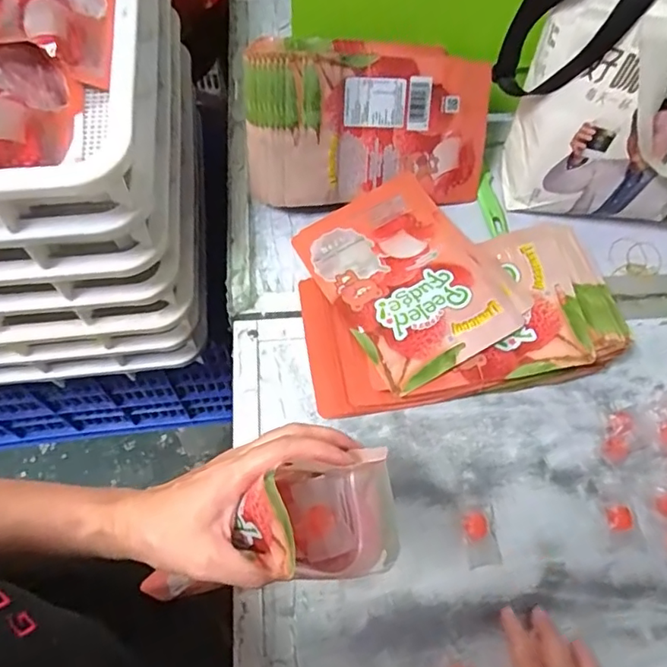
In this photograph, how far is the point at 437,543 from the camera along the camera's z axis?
50.3cm

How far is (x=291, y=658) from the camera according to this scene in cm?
45.8

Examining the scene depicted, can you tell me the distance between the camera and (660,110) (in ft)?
1.690

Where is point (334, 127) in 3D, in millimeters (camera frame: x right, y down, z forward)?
(1, -227, 608)

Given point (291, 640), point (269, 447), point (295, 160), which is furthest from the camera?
point (295, 160)

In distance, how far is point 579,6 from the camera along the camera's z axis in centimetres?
49.0

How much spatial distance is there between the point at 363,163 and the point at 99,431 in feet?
2.782

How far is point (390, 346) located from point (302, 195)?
21.0 cm

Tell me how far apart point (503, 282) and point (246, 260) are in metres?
0.286

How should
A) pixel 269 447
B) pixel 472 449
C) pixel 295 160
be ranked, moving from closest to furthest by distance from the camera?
pixel 269 447
pixel 472 449
pixel 295 160

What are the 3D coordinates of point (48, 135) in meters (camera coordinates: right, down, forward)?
(-0.247, -0.172, 0.480)

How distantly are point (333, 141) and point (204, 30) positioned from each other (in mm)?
529

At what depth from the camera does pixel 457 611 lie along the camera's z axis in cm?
48.0

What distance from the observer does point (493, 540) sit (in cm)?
50.4

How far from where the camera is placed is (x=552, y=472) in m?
0.538

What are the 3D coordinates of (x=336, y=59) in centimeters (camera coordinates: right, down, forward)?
(0.4, -28.8, 58.2)

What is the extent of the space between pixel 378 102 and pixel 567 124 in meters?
0.200

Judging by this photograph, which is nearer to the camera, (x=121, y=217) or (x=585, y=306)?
(x=121, y=217)

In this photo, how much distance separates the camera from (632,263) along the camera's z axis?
651 millimetres

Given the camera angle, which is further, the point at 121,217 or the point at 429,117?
the point at 429,117

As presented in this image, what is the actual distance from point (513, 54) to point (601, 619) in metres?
0.542

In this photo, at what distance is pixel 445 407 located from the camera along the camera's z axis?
1.854ft
